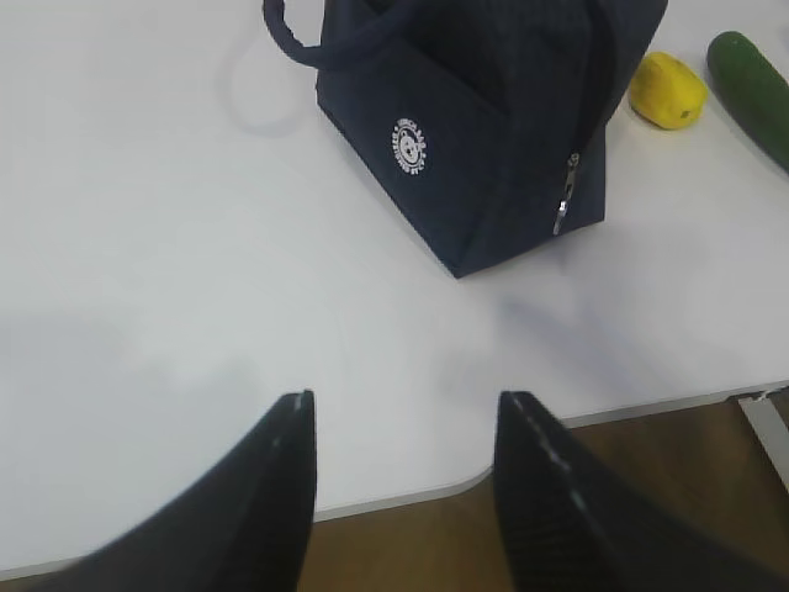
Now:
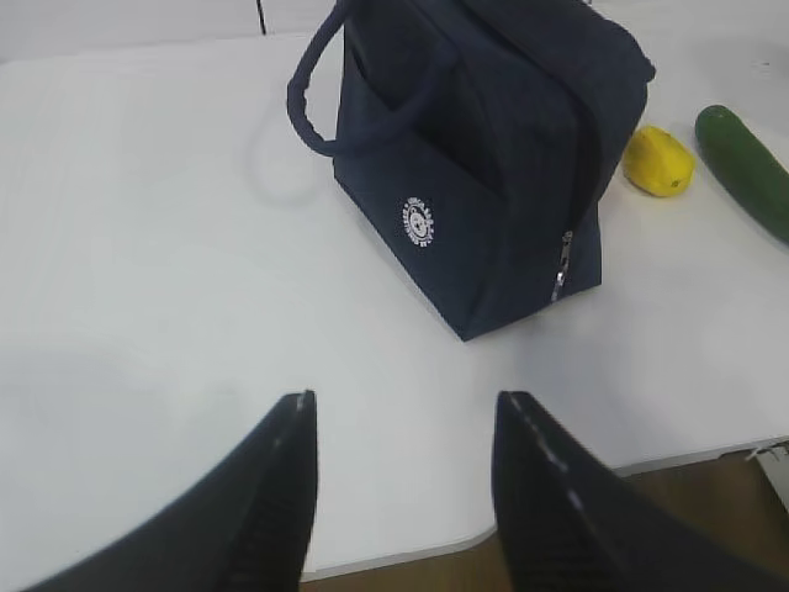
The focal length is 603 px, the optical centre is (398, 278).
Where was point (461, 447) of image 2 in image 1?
[454, 388]
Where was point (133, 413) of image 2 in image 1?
[98, 351]
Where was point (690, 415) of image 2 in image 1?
[697, 355]
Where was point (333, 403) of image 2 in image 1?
[317, 342]
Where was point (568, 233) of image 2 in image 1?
[575, 156]
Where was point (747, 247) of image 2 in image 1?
[758, 183]
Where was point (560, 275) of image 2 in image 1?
[563, 204]
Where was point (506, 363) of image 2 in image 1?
[502, 301]
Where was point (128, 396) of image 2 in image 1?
[93, 333]
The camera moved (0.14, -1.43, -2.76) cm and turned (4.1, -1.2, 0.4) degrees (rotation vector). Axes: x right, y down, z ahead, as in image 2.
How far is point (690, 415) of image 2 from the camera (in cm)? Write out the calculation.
In image 1: (697, 355)
Lens distortion: small
Corrected for the turn = (697, 355) rotated by (-4.1, 1.2, -0.4) degrees = (717, 398)
Disparity in x = 717 - 690 = 27 px
Pixels from centre = 717 - 398 = 319 px
Depth = (focal length · move right - pixels from centre · move ahead) / disparity = (603 · 0.14 - 319 · (-2.76)) / 27 = (84.42 - (-880.44)) / 27 = 964.86 / 27 = 35.7 cm
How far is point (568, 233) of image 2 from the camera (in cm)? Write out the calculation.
In image 1: (575, 156)
Lens distortion: small
Corrected for the turn = (575, 156) rotated by (-4.1, 1.2, -0.4) degrees = (586, 198)
Disparity in y = 198 - 233 = -35 px
Pixels from centre = 198 - 278 = -80 px
Depth = (focal length · move down - pixels from centre · move ahead) / disparity = (603 · (-1.43) - (-80) · (-2.76)) / (-35) = (-862.29 - 220.8) / (-35) = -1083.09 / (-35) = 30.9 cm
